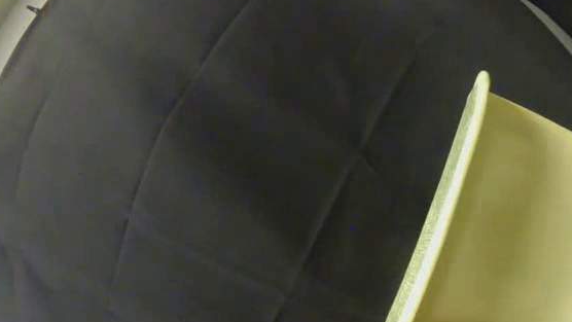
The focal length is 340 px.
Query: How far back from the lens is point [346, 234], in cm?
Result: 65.9
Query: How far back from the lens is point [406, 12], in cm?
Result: 61.4
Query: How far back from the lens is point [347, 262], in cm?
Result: 66.1
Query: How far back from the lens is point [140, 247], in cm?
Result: 71.0
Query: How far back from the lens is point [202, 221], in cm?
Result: 68.9
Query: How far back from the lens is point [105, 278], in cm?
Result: 72.6
